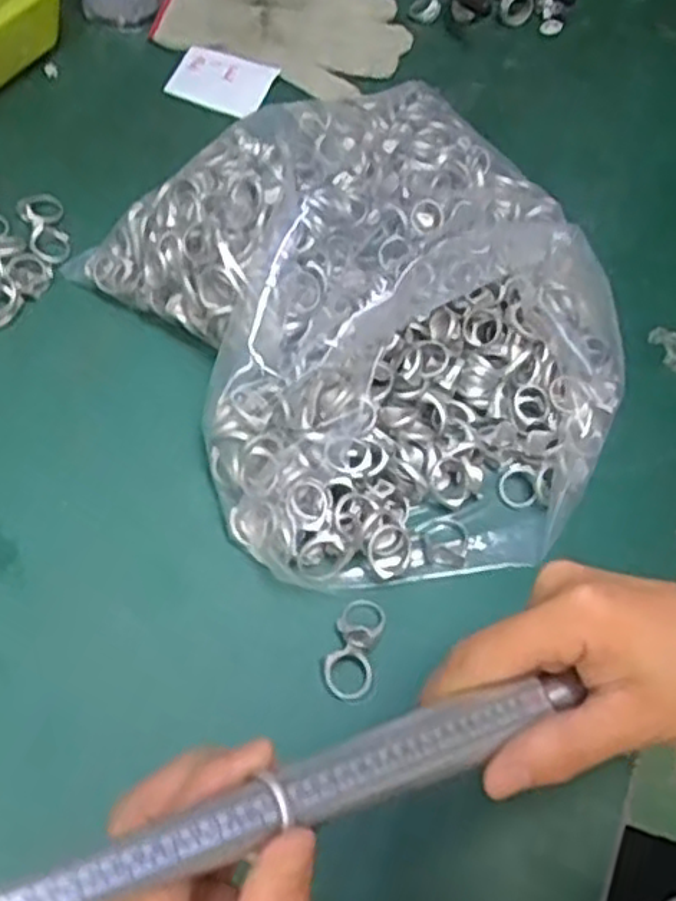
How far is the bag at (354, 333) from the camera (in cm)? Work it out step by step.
Endpoints: (261, 109), (517, 568)
True size ≈ 30.5 cm
Size in pixels = √((517 - 261)² + (568 - 109)²) = 526 px
Focal length ≈ 860 px
Depth = focal length × true size / size in pixels = 860 × 30.5 / 526 = 49.9 cm
